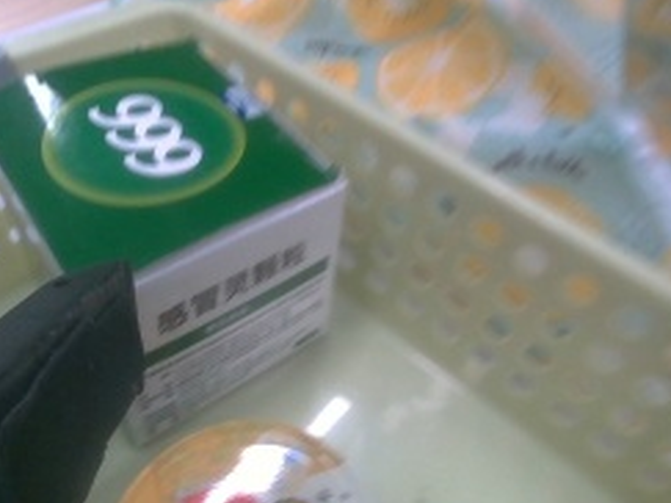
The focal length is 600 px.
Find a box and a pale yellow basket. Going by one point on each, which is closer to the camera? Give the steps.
Box: pixel (158, 175), depth ≈ 15.5 cm
Pale yellow basket: pixel (531, 451), depth ≈ 19.7 cm
Comparison: 15.5 < 19.7
Closer: box
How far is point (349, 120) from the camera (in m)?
0.184
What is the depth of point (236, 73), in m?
0.204
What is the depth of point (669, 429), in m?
0.161
